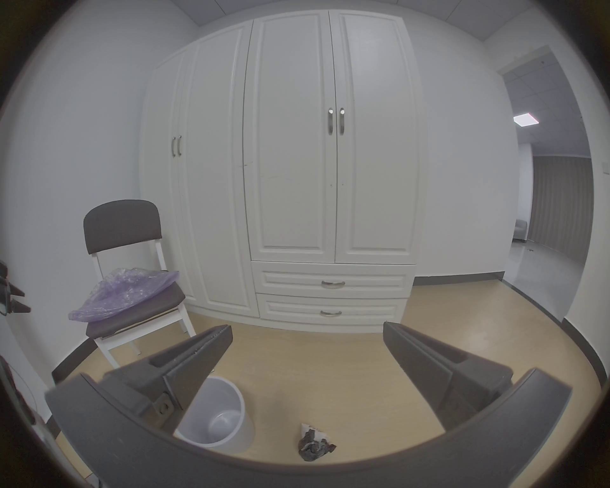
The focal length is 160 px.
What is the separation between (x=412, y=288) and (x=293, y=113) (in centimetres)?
152.0

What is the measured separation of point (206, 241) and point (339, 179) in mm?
711

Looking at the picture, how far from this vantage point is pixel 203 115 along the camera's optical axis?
0.585 meters

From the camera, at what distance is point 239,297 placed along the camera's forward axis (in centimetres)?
86.0

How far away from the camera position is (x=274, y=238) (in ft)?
2.399

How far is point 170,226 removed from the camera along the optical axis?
2.563 ft

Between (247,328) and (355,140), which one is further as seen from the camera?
(247,328)

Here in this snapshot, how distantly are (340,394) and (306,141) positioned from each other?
103.8cm

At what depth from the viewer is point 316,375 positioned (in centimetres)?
61.5

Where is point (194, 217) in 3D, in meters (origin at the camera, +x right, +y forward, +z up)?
(-0.575, 0.746, 0.141)

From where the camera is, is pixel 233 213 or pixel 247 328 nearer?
pixel 233 213

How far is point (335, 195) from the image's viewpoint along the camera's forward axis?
64.8 cm

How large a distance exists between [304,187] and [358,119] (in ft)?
1.174

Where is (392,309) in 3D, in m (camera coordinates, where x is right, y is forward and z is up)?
(0.458, 0.771, -0.342)

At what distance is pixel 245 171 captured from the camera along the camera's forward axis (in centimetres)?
65.4

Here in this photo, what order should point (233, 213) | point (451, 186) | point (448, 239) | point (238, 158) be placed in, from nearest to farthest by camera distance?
point (238, 158) < point (233, 213) < point (451, 186) < point (448, 239)

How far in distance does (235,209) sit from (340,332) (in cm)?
85.1

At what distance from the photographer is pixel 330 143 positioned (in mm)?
588

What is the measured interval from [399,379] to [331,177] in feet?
3.054

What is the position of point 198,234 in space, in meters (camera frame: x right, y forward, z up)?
(-0.564, 0.773, 0.052)

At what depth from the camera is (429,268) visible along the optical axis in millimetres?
1257

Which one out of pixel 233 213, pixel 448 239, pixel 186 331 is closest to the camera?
pixel 233 213

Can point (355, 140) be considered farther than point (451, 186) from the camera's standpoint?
No
